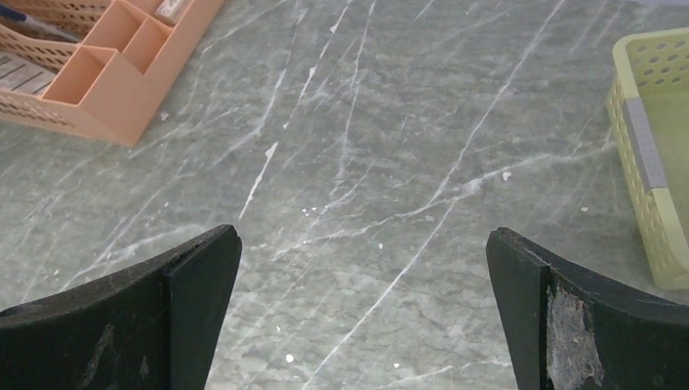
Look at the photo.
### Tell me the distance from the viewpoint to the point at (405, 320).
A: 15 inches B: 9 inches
A

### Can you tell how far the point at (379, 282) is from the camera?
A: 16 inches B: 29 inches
A

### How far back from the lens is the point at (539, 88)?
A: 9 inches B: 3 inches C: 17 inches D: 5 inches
C

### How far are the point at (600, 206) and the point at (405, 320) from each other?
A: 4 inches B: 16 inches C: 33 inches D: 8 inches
D

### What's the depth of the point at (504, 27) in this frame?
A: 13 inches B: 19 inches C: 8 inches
B

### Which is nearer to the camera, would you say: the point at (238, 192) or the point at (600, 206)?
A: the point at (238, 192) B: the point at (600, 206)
B

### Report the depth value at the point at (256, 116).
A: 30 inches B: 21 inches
B

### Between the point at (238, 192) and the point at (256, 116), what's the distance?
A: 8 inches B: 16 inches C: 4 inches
C

